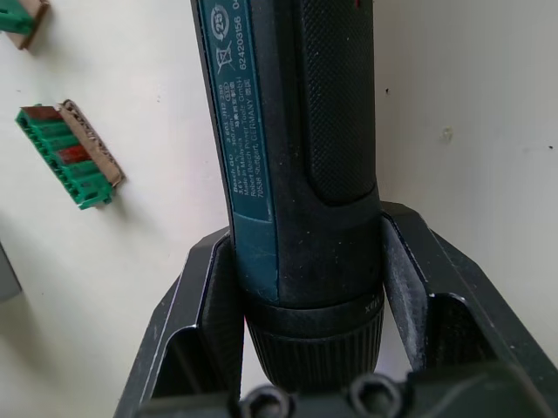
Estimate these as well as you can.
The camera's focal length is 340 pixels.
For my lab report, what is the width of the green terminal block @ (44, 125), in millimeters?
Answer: About 14 millimeters
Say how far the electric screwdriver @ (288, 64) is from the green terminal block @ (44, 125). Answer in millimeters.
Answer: About 111 millimeters
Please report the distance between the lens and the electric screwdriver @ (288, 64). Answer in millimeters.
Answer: About 60 millimeters
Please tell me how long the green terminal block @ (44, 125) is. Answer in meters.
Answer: About 0.043 meters
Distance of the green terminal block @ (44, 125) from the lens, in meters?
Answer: About 0.125 meters
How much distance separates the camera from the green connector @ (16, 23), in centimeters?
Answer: About 12.2 centimeters
